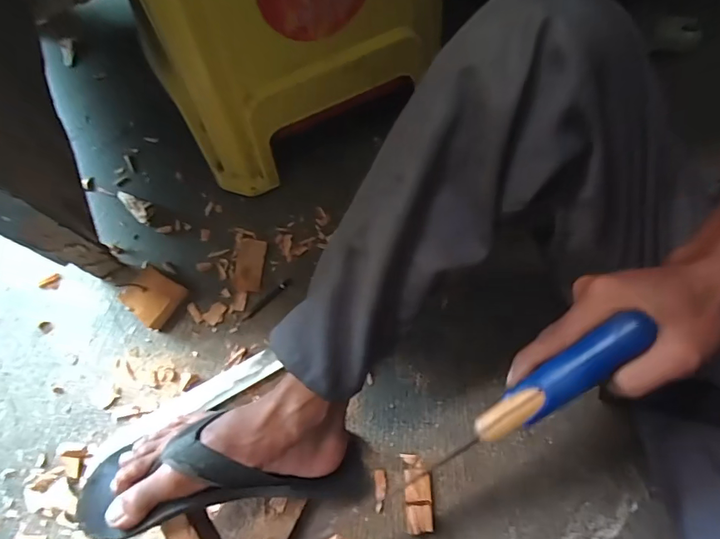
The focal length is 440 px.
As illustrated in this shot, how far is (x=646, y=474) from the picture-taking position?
50.8cm

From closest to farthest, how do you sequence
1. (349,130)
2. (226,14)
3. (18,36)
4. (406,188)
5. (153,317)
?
(406,188)
(226,14)
(153,317)
(349,130)
(18,36)

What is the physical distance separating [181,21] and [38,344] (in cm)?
45.1

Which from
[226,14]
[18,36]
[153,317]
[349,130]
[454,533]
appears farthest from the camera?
[18,36]

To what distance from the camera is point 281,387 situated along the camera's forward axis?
42.0cm

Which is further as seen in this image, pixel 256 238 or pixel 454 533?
pixel 256 238

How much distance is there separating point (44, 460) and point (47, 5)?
0.666 meters

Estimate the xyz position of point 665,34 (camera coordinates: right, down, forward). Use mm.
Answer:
(456, -352, 650)

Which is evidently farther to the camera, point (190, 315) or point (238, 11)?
point (190, 315)

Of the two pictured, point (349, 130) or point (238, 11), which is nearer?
point (238, 11)

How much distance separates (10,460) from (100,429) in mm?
110

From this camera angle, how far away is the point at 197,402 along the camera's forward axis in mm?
541

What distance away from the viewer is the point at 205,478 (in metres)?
0.404

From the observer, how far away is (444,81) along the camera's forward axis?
0.291 meters

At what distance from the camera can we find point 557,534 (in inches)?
19.57

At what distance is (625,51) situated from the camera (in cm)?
27.3

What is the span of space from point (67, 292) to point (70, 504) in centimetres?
26.5

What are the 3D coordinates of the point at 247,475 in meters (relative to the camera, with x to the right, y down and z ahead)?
(-0.108, 0.199, 0.419)

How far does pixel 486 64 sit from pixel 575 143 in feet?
0.246

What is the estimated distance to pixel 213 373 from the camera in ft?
1.821

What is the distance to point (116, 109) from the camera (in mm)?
668

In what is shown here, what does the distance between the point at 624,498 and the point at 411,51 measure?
1.882 feet

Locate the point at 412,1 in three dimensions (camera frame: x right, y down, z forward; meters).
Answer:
(0.063, -0.324, 0.528)
